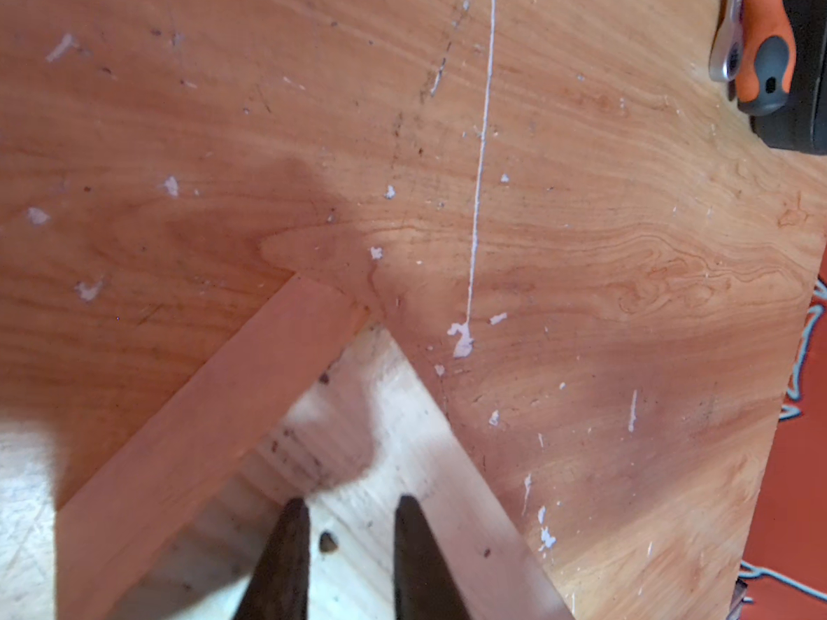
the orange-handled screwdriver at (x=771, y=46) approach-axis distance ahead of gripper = 8.3 inches
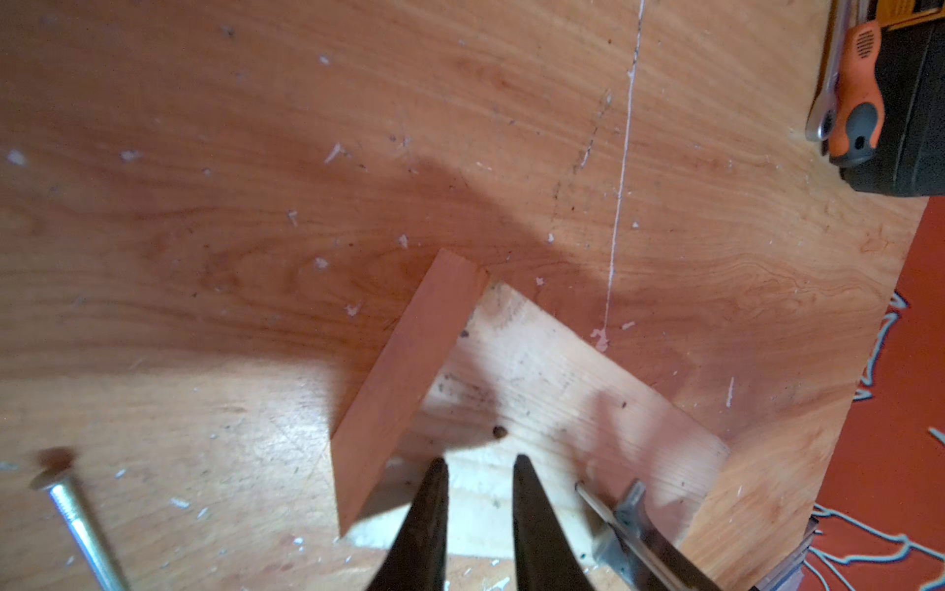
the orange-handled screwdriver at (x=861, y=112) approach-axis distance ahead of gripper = 7.4 inches
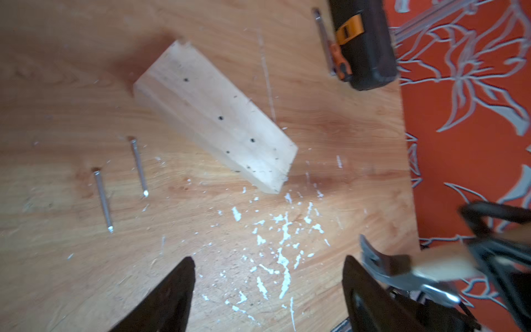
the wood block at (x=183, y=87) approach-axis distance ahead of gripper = 6.1 inches
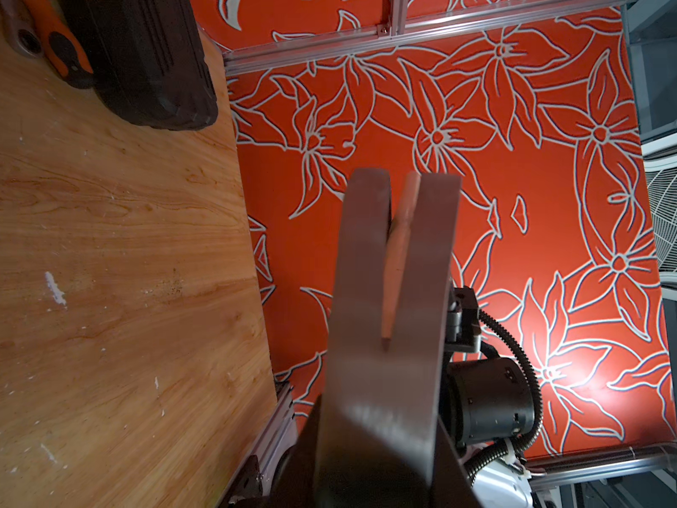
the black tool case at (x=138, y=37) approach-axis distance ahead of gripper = 11.6 inches
